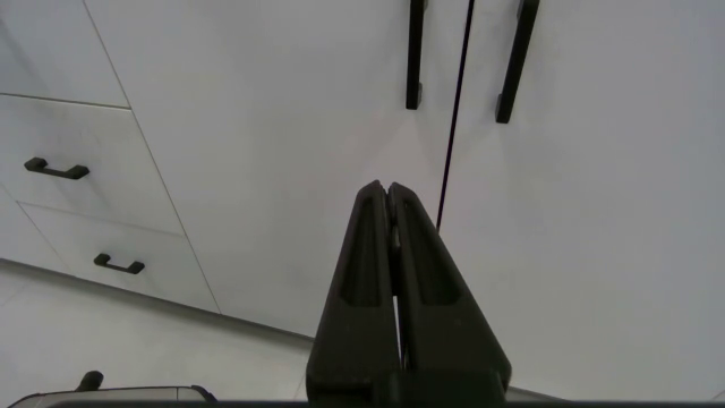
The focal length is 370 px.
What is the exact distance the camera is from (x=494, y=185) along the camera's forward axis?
14.59 inches

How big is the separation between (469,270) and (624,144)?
0.694 feet

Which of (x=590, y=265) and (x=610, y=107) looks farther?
(x=590, y=265)

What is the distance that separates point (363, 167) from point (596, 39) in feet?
0.776

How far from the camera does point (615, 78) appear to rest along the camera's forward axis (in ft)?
0.937

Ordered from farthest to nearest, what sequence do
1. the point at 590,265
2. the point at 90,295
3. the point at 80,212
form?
1. the point at 90,295
2. the point at 80,212
3. the point at 590,265

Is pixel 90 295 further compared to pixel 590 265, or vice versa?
pixel 90 295

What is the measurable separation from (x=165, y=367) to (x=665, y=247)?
836 millimetres

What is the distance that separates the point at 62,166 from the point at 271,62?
0.429 m

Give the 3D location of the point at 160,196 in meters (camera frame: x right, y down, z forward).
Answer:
(-0.292, -0.014, 0.542)

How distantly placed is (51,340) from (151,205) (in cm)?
51.3

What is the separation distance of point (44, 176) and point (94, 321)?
39.2cm

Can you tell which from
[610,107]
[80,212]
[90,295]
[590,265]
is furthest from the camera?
[90,295]

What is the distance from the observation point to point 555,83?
298mm

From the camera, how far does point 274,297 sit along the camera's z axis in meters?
0.625

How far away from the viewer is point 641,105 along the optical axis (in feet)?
0.961

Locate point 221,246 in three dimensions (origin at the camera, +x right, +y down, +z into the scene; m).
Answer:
(-0.215, 0.062, 0.576)

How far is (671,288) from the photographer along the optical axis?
39.5cm

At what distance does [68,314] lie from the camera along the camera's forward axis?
0.846 metres

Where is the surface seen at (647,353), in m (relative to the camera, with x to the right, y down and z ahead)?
(0.355, 0.182, 0.462)

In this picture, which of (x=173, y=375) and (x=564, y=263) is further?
(x=173, y=375)

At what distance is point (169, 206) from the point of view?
0.552 metres

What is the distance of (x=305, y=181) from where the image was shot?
0.448 metres
